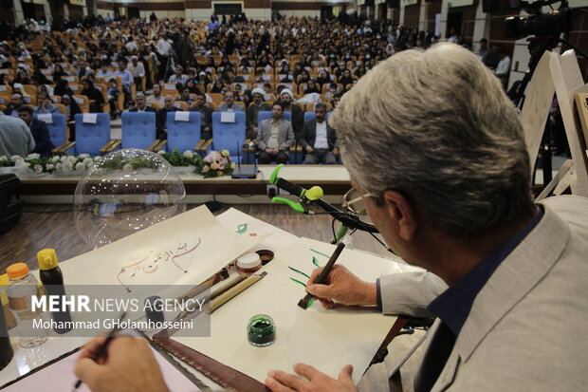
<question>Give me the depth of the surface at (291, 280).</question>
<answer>105.9 centimeters from the camera.</answer>
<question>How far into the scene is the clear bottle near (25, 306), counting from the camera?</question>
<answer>Close to 93.9 centimeters.</answer>
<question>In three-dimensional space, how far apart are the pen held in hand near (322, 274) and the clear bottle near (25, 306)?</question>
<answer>Around 57.0 centimeters, point to point.</answer>
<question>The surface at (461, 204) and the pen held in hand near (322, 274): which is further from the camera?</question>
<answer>The pen held in hand near (322, 274) is the farther one.</answer>
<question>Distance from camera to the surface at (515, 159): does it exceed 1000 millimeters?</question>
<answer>nope</answer>
